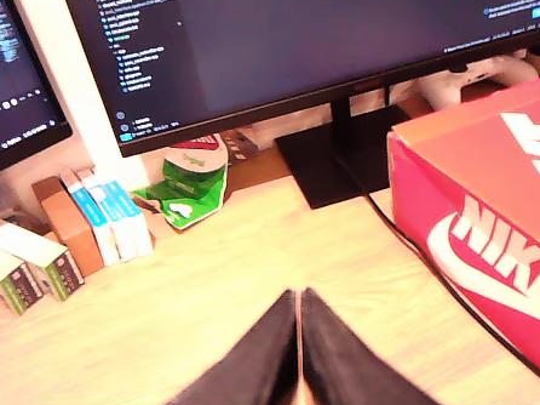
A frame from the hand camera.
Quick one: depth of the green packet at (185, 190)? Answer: 68.2 cm.
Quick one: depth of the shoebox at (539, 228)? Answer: 37.0 cm.
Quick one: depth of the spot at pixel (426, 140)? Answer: 48.9 cm.
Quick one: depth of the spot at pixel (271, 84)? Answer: 57.3 cm.
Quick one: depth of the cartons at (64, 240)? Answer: 56.7 cm.
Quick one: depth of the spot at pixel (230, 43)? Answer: 54.4 cm.
